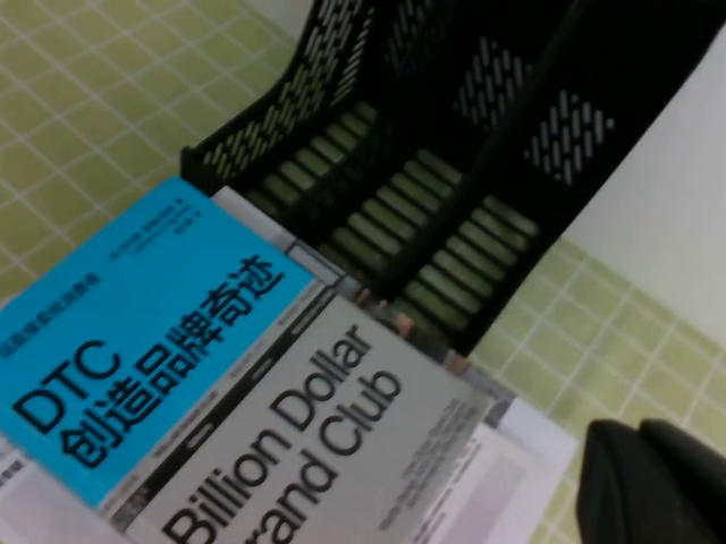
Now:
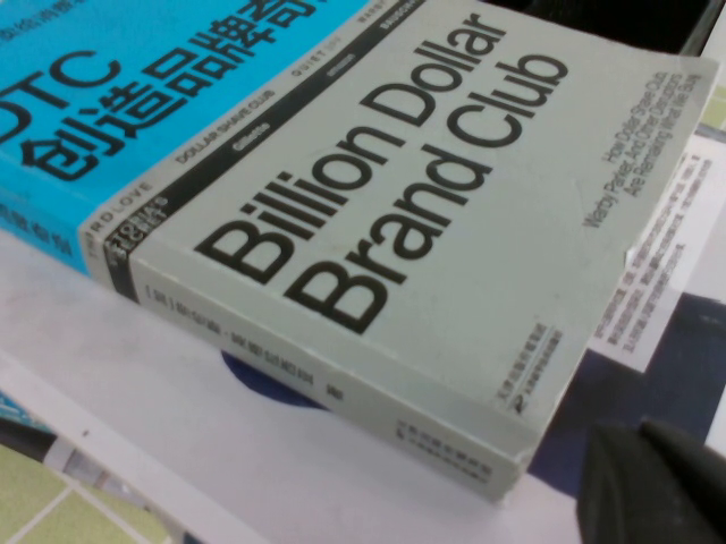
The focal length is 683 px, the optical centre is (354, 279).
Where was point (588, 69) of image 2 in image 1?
[410, 391]
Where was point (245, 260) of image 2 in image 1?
[188, 540]
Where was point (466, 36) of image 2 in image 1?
[345, 348]
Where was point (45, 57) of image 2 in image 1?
[71, 344]
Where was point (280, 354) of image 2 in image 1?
out of view
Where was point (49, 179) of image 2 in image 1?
[78, 466]
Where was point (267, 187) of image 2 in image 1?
[205, 481]
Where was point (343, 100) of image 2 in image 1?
[259, 403]
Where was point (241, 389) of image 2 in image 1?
out of view
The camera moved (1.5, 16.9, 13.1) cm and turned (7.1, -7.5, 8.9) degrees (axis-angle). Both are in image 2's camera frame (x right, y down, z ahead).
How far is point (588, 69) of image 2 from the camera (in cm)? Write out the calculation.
Match in image 1: (410, 391)
Lens distortion: small
Without the rotation = (410, 391) rotated by (-7.1, 7.5, -8.9) degrees = (529, 466)
Parallax in y = 466 − 69 = 397 px
Pixels from centre = 466 − 279 = 187 px
Depth = (focal length × move down − pixels from centre × move ahead) ÷ parallax = (683 × 16.9 − 187 × 13.1) ÷ 397 = (11542.7 − 2449.7) ÷ 397 = 9093 ÷ 397 = 22.9 cm
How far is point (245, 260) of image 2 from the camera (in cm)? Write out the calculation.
Match in image 1: (188, 540)
Lens distortion: small
Without the rotation = (188, 540) rotated by (-7.1, 7.5, -8.9) degrees = (323, 653)
Parallax in y = 653 − 260 = 393 px
Pixels from centre = 653 − 279 = 374 px
Depth = (focal length × move down − pixels from centre × move ahead) ÷ parallax = (683 × 16.9 − 374 × 13.1) ÷ 393 = (11542.7 − 4899.4) ÷ 393 = 6643.3 ÷ 393 = 16.9 cm
